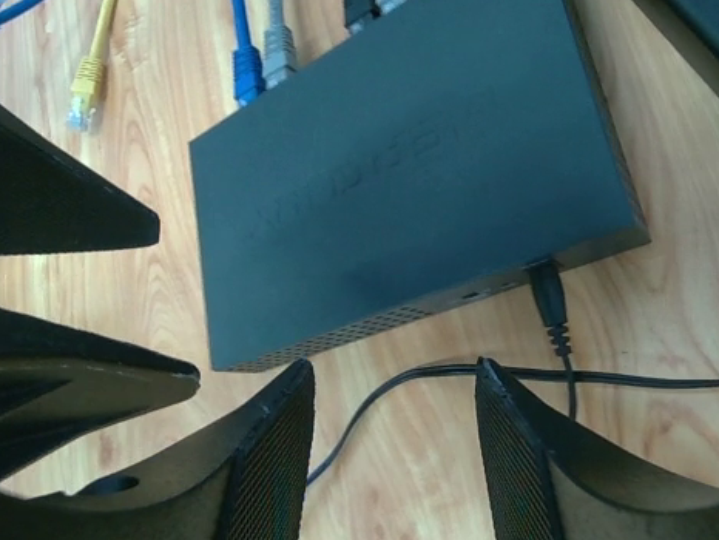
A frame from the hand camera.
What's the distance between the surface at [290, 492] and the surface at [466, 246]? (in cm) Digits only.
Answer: 8.7
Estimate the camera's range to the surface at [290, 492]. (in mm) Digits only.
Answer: 118
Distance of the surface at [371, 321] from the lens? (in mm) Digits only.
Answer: 194
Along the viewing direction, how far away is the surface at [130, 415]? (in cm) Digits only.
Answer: 14.8
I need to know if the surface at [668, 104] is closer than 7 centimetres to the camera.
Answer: no
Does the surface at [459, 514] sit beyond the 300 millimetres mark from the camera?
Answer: no
